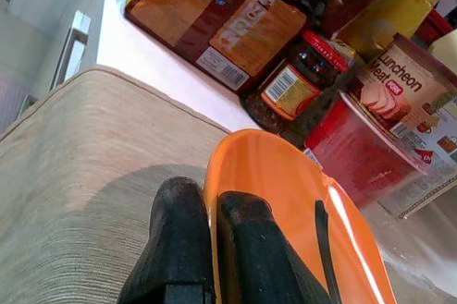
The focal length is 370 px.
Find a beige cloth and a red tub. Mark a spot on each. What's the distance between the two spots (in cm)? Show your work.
Beige cloth: at (65, 184), depth ≈ 19.1 cm
Red tub: at (353, 151), depth ≈ 38.6 cm
Difference across the image ≈ 24.1 cm
Depth difference = 38.6 - 19.1 = 19.5 cm
Straight-line distance = √(difference across the image² + depth difference²) = √(24.1² + 19.5²) = 31.0 cm
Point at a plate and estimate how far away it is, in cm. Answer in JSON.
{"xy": [253, 161], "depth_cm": 18.5}
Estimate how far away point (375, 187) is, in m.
0.398
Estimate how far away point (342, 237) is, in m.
0.242
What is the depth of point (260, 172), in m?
0.191
